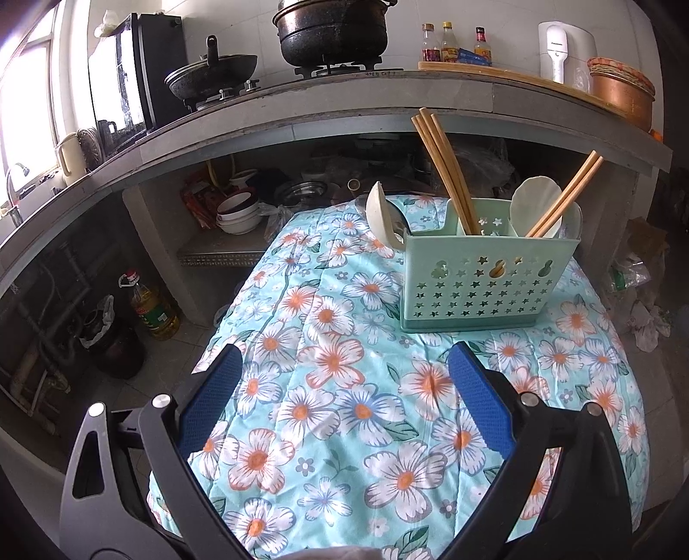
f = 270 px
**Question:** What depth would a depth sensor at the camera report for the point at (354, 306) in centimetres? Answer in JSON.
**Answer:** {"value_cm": 31.9}

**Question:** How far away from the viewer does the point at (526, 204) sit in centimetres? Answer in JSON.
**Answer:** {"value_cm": 22.3}

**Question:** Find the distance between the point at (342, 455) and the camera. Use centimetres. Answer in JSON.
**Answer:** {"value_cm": 19.0}

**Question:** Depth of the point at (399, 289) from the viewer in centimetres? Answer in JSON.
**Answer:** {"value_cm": 34.6}

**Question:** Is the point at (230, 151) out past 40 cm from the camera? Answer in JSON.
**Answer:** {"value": true}

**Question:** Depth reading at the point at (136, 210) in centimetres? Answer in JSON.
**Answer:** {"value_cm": 66.1}

